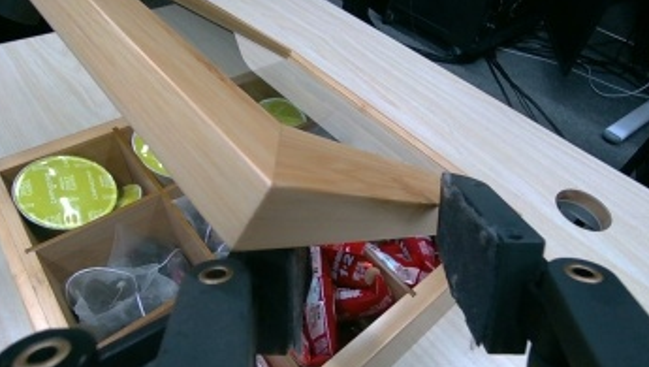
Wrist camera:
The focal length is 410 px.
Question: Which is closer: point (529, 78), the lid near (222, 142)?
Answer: lid near (222, 142)

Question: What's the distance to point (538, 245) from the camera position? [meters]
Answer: 0.067

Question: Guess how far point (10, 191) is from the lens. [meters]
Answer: 0.247

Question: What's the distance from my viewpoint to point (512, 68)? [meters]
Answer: 1.781

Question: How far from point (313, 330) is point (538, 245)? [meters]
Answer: 0.148

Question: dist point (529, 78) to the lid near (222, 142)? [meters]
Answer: 1.964

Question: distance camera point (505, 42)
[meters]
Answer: 1.857

